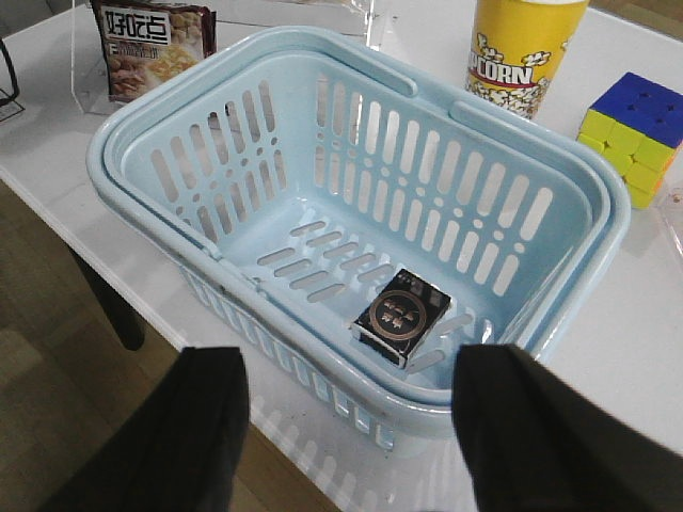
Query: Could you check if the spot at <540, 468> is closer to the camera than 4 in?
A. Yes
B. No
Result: A
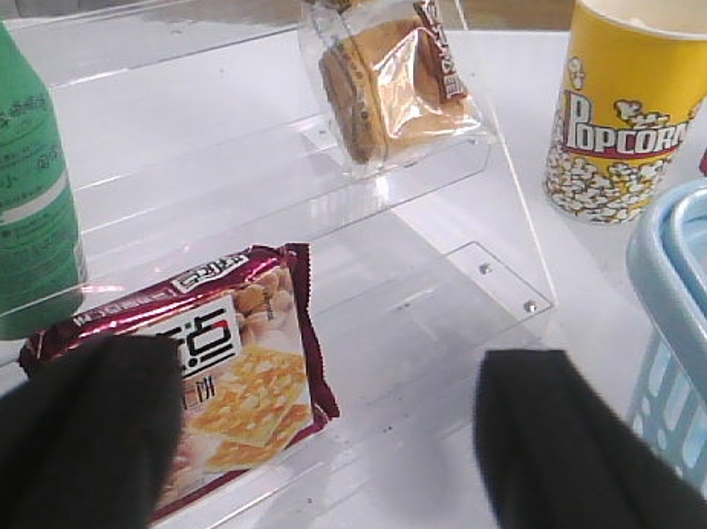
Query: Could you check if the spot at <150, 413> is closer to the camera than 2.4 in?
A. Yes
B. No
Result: B
